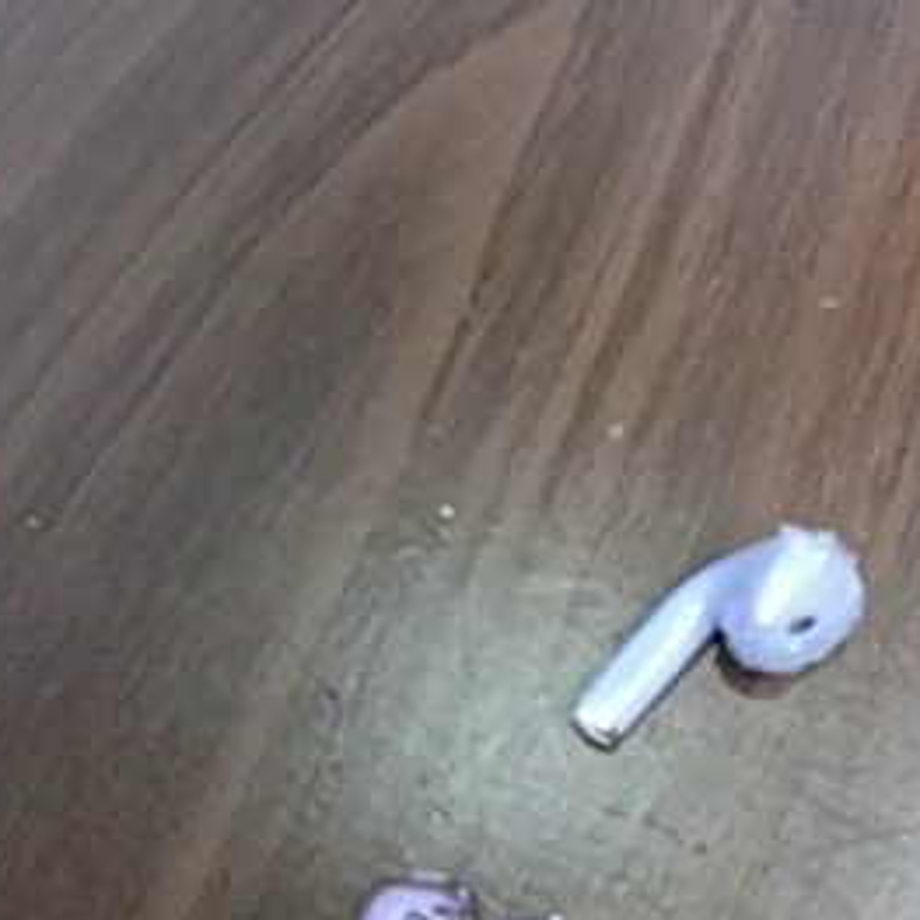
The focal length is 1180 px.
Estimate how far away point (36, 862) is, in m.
0.12
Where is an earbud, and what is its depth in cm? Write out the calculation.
Position in the image: (785, 599)
Endpoints: (576, 712), (855, 567)
Span in the image = √((855 - 576)² + (712 - 567)²) = 314 px
Actual span ≈ 3.4 cm
Distance from the camera = focal length · actual span / span in the image = 1180 · 3.4 / 314 = 12.8 cm
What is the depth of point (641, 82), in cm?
16.7
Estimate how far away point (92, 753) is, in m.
0.13
